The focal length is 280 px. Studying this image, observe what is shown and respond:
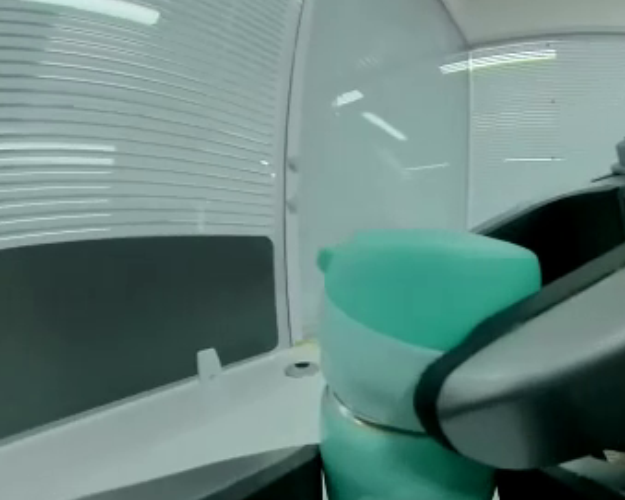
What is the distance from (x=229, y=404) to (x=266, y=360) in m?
0.174

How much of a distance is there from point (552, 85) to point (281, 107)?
1.576 metres

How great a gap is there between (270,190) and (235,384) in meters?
0.394

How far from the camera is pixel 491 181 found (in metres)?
1.407

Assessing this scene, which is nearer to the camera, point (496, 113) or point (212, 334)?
point (212, 334)

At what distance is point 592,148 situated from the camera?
3.231 feet

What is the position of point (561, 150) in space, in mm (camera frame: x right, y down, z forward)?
(1262, -633, 1112)

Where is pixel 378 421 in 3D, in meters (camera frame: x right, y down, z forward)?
(0.013, 0.039, 0.055)

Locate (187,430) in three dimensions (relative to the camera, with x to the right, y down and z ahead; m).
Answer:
(-0.183, 0.224, 0.332)

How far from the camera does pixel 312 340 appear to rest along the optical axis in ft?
2.232

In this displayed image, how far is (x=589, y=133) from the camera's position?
39.32 inches

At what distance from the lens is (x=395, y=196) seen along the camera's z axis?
96.1 cm

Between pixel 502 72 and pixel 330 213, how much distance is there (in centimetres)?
157.2

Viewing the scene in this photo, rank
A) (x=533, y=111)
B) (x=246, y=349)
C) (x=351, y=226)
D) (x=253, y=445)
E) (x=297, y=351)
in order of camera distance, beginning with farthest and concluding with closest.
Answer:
(x=533, y=111)
(x=351, y=226)
(x=297, y=351)
(x=246, y=349)
(x=253, y=445)

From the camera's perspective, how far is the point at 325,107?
74.1 centimetres

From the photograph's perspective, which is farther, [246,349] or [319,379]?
[246,349]

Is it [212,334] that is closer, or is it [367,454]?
[367,454]

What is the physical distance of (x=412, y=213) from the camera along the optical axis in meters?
1.040

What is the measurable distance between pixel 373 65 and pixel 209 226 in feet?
2.440

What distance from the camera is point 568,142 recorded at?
108.3 centimetres

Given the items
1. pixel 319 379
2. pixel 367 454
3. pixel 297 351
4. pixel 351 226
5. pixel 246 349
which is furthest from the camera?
pixel 351 226

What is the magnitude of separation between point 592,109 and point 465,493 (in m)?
1.893

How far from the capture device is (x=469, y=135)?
1507mm
